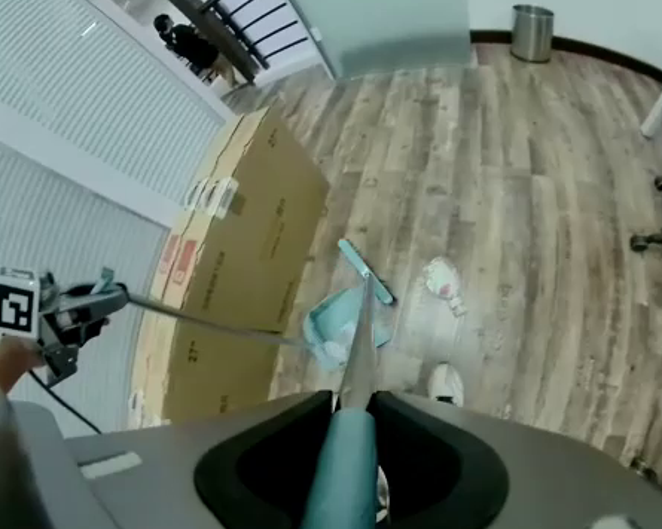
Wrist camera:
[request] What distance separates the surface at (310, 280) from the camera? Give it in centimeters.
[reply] Approx. 91.4 centimeters.
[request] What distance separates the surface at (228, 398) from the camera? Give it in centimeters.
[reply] Approx. 65.0 centimeters.
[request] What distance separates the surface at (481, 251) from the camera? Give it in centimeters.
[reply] Approx. 64.3 centimeters.
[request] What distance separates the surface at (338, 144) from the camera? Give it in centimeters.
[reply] Approx. 110.5 centimeters.
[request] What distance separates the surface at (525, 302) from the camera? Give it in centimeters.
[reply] Approx. 53.1 centimeters.
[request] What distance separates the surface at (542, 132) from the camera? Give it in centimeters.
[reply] Approx. 63.5 centimeters.
